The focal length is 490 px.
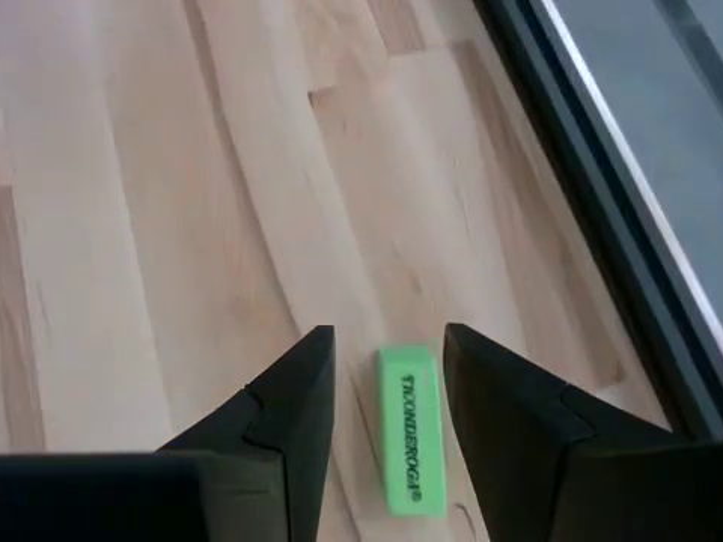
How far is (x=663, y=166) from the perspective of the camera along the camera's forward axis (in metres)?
1.132

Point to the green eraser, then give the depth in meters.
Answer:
(404, 429), 0.177 meters

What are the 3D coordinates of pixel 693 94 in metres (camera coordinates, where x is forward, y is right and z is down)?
(1.195, 0.805, -0.429)

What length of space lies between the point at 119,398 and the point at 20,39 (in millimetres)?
172

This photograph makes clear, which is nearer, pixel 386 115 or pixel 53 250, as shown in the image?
pixel 53 250

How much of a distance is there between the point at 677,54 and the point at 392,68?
4.388ft

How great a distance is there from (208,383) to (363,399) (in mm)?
59

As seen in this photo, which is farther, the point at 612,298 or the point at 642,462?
the point at 612,298

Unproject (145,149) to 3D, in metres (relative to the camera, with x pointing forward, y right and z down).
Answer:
(0.211, -0.094, -0.053)

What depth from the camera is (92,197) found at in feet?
0.665

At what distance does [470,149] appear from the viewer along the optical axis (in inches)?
8.84

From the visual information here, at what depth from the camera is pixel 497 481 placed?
0.079 meters

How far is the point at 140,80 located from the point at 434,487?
21.1 centimetres

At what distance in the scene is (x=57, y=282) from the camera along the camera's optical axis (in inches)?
7.54

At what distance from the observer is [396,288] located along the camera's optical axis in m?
0.203

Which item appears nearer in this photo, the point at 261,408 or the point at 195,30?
the point at 261,408

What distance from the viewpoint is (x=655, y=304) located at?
19.5 centimetres

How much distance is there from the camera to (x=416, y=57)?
0.775ft
